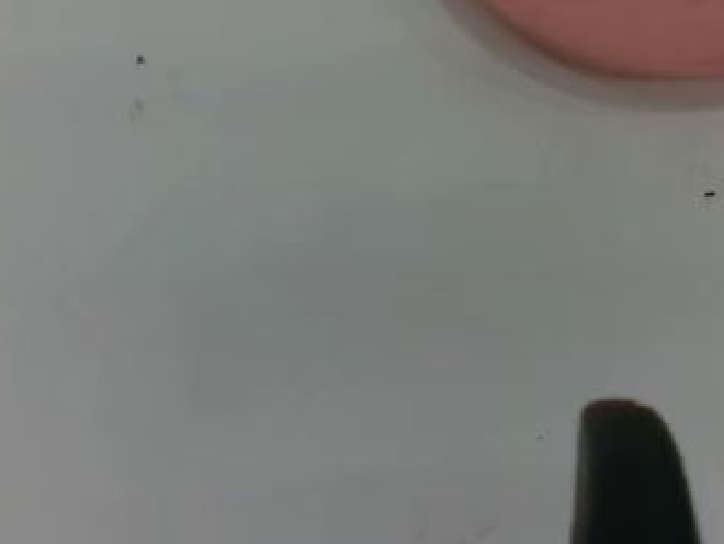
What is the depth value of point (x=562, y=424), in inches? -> 17.5 in
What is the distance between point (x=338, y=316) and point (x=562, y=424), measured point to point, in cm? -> 8.3 cm
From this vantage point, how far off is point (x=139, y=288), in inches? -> 18.0 in
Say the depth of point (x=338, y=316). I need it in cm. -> 45.5 cm
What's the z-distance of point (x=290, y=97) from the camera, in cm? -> 47.8 cm
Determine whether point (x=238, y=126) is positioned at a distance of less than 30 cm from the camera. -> no
